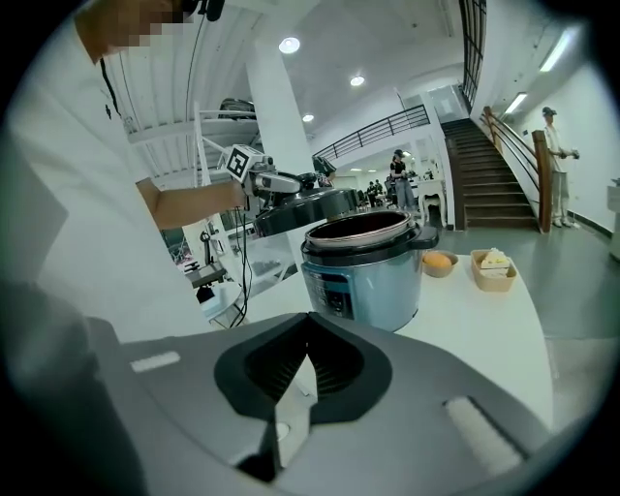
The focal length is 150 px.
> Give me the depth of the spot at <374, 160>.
The spot at <374, 160> sits about 5.8 m away.
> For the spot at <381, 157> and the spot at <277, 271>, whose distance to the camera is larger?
The spot at <381, 157> sits farther back.
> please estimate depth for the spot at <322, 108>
I'd say 4.7 m.
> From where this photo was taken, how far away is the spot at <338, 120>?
5.3 m from the camera.
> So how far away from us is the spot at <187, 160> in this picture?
I'd estimate 2.5 m.
